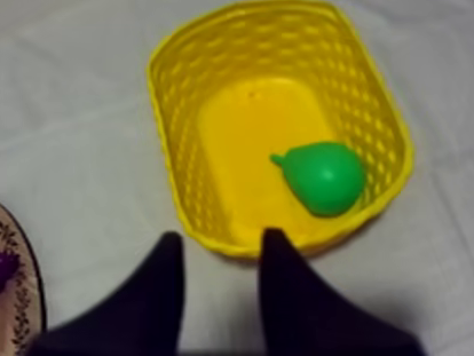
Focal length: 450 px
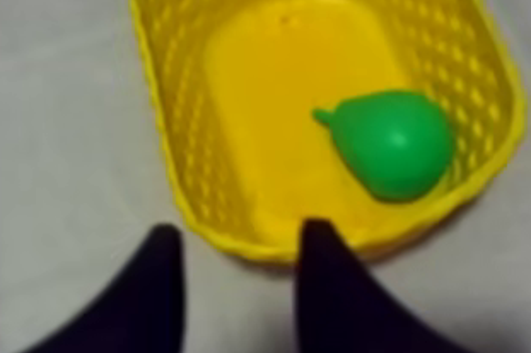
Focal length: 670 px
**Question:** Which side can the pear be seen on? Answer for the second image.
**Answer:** right

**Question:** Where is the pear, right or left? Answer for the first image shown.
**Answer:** right

